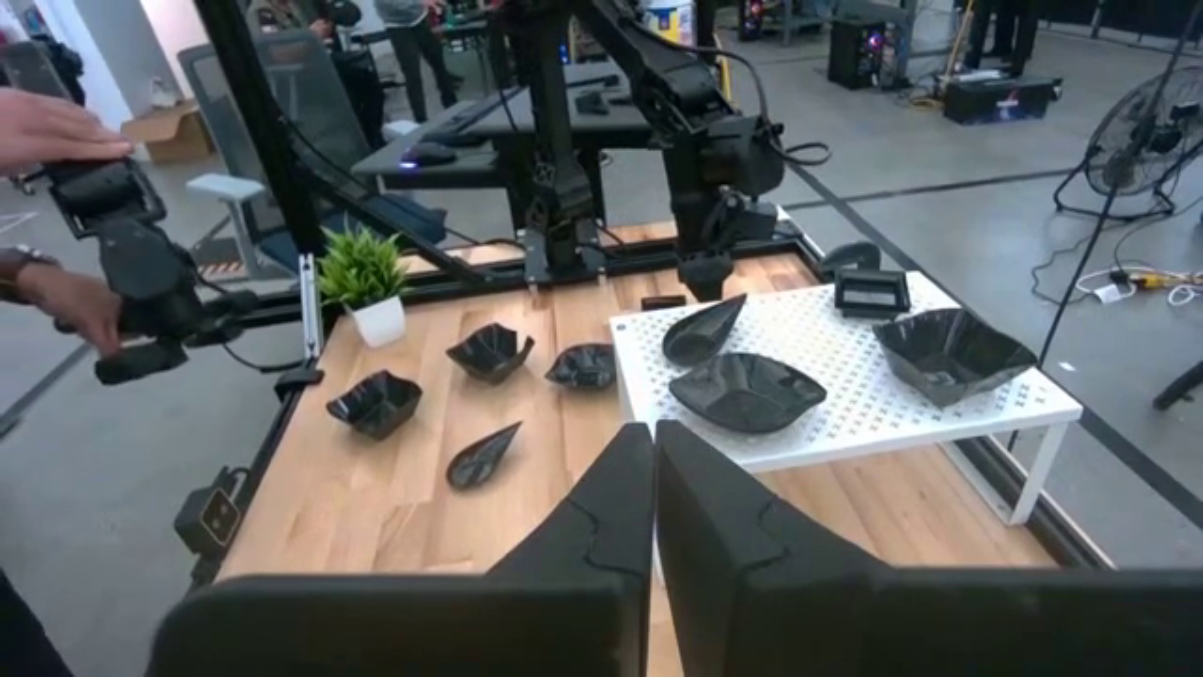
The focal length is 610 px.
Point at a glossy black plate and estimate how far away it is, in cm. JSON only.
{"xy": [745, 392], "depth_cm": 44.4}
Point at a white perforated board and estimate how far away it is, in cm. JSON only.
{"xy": [874, 416], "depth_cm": 45.0}
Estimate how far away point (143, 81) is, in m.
4.81
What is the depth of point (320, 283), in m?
0.81
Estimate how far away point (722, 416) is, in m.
0.43
